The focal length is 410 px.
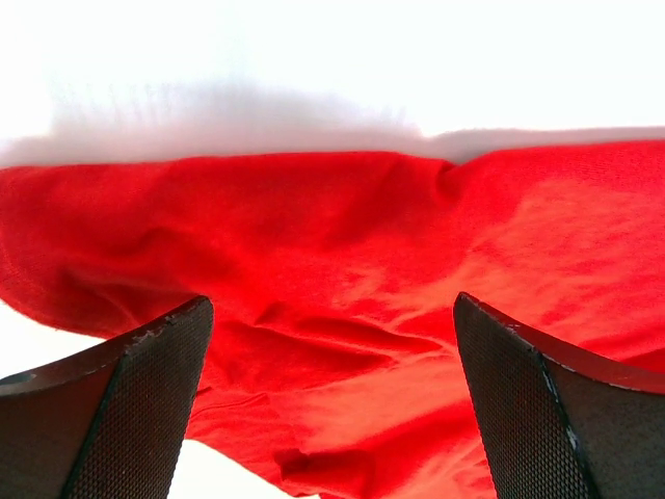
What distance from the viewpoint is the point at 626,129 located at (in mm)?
127

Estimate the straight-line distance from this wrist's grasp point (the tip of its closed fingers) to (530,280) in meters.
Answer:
0.084

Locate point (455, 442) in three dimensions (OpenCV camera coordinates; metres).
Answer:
(0.077, 0.121, 0.258)

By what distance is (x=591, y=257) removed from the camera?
0.520 feet

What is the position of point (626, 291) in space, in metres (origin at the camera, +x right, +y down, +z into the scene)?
(0.126, 0.017, 0.174)

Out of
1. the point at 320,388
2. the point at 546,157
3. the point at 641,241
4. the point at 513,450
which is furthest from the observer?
the point at 320,388

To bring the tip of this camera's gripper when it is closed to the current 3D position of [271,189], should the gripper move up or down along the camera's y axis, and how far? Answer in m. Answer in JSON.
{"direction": "up", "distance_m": 0.038}

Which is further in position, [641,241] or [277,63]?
[641,241]

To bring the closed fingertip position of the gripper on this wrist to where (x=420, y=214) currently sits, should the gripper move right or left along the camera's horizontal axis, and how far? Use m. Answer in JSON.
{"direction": "right", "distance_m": 0.030}

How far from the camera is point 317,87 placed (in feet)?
0.372

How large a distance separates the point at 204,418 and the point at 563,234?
8.66 inches

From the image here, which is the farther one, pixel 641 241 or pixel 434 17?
pixel 641 241

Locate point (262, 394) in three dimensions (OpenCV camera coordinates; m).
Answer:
(-0.041, 0.078, 0.224)

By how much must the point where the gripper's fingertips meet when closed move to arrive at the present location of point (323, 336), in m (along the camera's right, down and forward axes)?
(-0.004, 0.020, 0.033)

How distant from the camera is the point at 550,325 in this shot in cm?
18.9

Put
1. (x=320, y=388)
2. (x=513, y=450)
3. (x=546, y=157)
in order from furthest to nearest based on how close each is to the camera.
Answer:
(x=320, y=388), (x=546, y=157), (x=513, y=450)

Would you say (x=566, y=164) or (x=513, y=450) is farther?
(x=566, y=164)

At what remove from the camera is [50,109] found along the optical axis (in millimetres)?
116

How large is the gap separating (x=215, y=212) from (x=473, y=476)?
31.9 centimetres

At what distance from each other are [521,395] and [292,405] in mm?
166

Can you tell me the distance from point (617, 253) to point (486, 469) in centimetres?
24.1

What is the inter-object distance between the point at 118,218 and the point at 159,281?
0.086 ft

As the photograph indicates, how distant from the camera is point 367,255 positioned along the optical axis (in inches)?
5.86

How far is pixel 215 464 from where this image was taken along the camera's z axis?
1.007ft

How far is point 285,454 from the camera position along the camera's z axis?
293mm

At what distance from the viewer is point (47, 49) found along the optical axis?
105 mm
